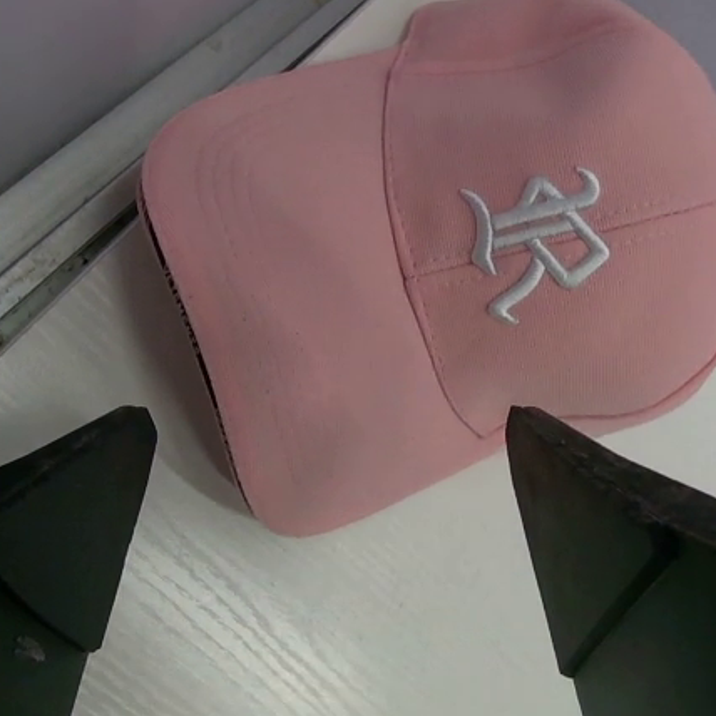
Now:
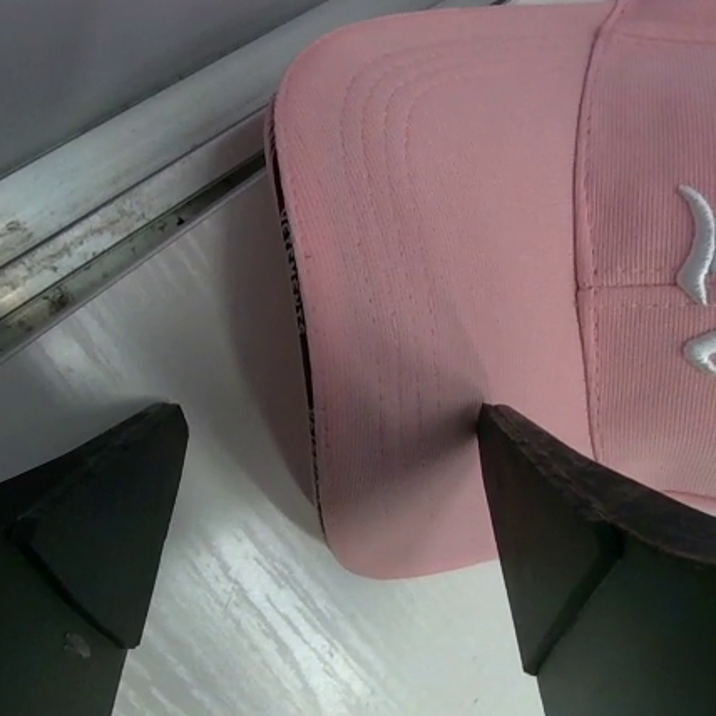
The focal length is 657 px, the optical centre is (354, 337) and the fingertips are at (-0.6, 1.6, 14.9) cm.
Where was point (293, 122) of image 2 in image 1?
[158, 195]
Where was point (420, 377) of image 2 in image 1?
[297, 368]
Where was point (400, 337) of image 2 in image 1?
[274, 342]
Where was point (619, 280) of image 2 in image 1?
[433, 267]
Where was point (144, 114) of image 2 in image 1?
[38, 180]
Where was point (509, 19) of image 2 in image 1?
[317, 76]
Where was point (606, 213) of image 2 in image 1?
[414, 218]
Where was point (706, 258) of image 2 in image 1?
[488, 240]
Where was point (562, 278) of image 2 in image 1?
[392, 273]
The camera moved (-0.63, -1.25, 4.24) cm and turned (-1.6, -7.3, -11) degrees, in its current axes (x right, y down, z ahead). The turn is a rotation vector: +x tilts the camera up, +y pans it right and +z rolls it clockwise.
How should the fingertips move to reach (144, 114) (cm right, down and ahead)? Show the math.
Match in image 1: (38, 180)
Lens distortion: small, but the point shifts too little to triangulate reliably
Depth by eye ≈ 16.2 cm
Right of the camera = (x - centre x) · depth / focal length = (144 - 354) · 16.2 / 657 = -5.2 cm
Down from the camera = (y - centre y) · depth / focal length = (114 - 337) · 16.2 / 657 = -5.5 cm
Offset = (right, down, depth) - fingertips = (-5.2, -5.5, 16.2) - (-0.6, 1.6, 14.9) = (-4.6, -7.1, 1.3) cm
Would the fingertips close on that exact spot? no
